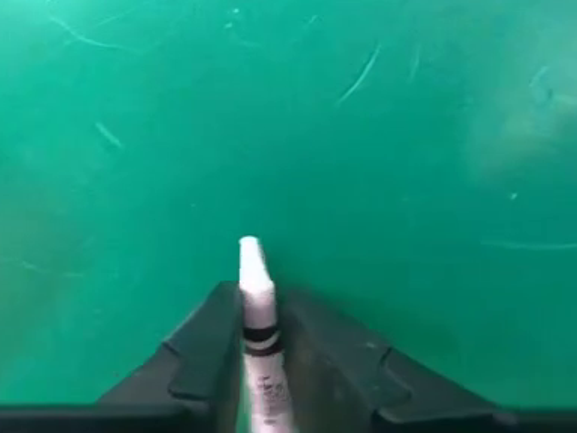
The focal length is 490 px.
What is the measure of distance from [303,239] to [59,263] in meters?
0.064

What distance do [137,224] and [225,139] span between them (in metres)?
0.030

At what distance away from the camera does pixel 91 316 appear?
0.395 feet

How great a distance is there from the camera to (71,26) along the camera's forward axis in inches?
4.29

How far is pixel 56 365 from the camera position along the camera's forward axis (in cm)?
12.6

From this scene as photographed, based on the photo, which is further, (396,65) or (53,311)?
(53,311)

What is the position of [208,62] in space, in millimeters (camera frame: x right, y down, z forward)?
(-17, -33, 104)

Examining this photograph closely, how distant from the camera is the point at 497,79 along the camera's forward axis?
94 mm

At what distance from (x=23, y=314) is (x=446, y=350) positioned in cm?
10.7

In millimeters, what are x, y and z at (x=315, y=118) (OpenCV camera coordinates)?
(5, -20, 101)

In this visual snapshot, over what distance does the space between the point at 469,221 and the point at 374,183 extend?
0.019 m

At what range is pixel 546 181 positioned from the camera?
9.5cm

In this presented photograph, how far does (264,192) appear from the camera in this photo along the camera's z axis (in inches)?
4.16

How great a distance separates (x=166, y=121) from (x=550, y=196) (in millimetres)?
78

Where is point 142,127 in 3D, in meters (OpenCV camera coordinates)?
(-0.034, -0.021, 0.109)

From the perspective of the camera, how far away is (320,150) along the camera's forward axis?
0.102 metres

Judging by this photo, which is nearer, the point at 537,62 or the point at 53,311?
the point at 537,62

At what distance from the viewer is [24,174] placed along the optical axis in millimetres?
118

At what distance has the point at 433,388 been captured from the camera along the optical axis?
65 mm

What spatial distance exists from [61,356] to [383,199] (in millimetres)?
93
